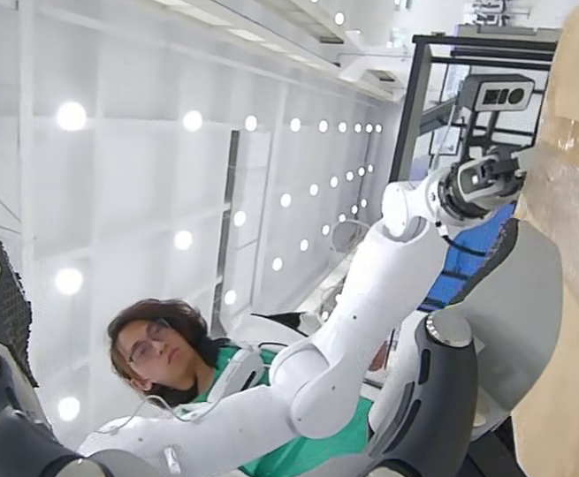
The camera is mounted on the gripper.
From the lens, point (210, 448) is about 2.0 feet away.
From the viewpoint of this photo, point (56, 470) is 0.2 feet away.
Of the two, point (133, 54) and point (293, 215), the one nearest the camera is point (133, 54).
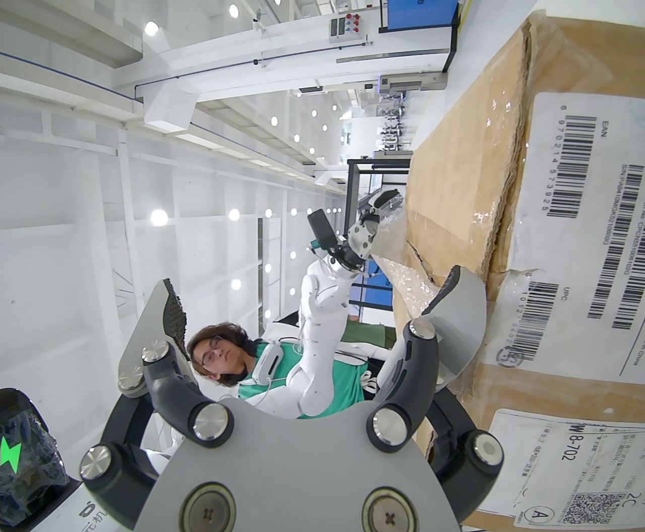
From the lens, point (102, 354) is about 10.3 feet away.
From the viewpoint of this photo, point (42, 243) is 8.4 feet away.
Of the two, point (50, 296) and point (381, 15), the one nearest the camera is point (50, 296).
